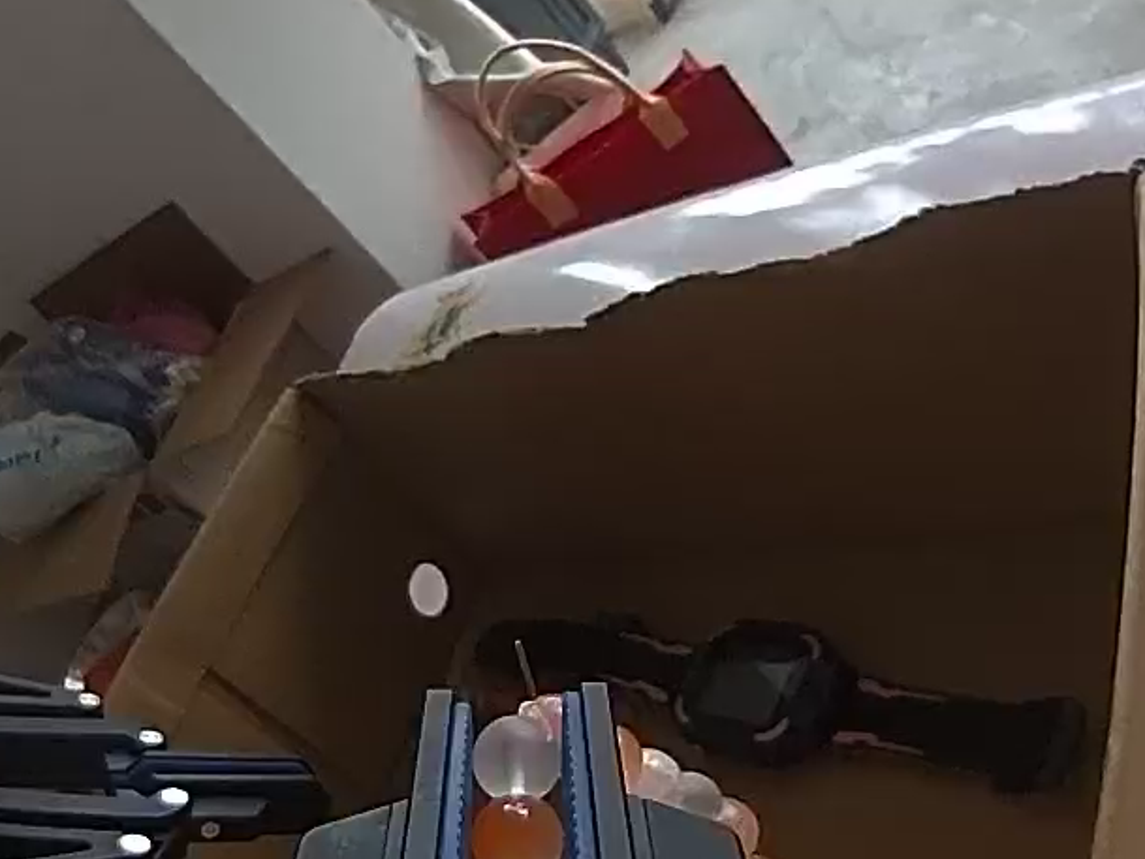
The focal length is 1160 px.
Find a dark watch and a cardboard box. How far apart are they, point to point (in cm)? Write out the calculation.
Dark watch: at (768, 692), depth ≈ 27.6 cm
Cardboard box: at (956, 438), depth ≈ 26.0 cm
Gap across the image ≈ 7.5 cm
Depth gap = 27.6 - 26.0 = 1.6 cm
Distance = sqrt(gap across the image^2 + depth gap^2) = sqrt(7.5^2 + 1.6^2) = 7.7 cm
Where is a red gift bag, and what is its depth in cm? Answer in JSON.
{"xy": [664, 141], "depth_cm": 112.9}
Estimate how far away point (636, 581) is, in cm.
35.0
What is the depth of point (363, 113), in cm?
116.6
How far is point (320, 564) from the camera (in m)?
0.349
